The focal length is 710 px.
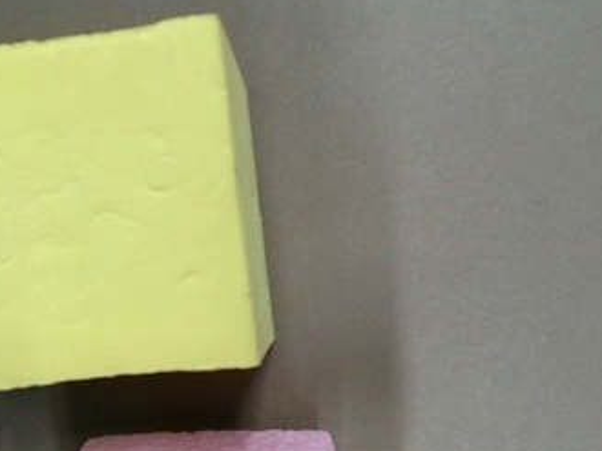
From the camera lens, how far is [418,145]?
186 mm

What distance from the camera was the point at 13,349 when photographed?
4.86 inches

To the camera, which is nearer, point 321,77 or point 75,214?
point 75,214

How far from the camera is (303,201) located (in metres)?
0.185

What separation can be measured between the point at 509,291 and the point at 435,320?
2.0 cm

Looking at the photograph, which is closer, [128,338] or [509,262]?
[128,338]

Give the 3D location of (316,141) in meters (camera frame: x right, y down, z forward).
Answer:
(0.004, -0.021, 0.186)

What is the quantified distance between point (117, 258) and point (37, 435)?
86 millimetres

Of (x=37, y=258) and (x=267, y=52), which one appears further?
(x=267, y=52)

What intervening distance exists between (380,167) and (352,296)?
3.4 cm

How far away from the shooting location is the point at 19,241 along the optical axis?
125mm

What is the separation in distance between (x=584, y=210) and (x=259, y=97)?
88 millimetres

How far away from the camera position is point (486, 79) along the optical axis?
0.613ft

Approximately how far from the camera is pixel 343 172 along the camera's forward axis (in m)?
0.186

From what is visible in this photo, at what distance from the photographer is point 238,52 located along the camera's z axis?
0.616ft

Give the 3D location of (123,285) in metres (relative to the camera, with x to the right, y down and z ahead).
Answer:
(-0.032, 0.011, 0.125)

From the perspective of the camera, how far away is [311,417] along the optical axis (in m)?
0.182
